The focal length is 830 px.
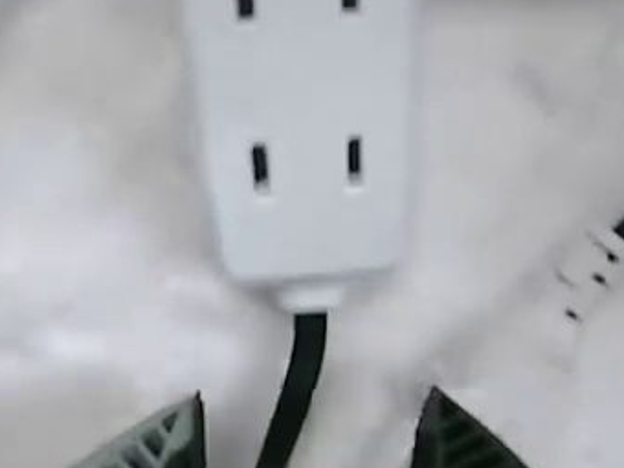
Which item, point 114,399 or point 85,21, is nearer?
point 85,21

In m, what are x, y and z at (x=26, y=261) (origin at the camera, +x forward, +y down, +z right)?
(0.118, 0.004, -0.041)

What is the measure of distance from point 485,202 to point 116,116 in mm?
54

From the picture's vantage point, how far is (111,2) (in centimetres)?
10.3

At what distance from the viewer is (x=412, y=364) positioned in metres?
0.134

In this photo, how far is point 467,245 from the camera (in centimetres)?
12.6

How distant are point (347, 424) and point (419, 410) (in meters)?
0.012

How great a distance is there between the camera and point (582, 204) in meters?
0.125

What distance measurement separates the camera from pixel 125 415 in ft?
0.435

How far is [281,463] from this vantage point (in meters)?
0.135

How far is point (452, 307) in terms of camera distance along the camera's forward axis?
0.131 meters

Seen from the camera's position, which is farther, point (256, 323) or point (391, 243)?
point (256, 323)

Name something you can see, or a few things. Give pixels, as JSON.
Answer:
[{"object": "white outlet block", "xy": [300, 89]}]

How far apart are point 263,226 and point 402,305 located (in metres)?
0.036

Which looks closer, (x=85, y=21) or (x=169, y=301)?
(x=85, y=21)

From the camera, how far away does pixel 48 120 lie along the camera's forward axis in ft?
0.357

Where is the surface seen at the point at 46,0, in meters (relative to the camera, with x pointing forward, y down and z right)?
(0.102, -0.029, -0.033)

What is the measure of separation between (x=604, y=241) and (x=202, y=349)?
6.2 cm
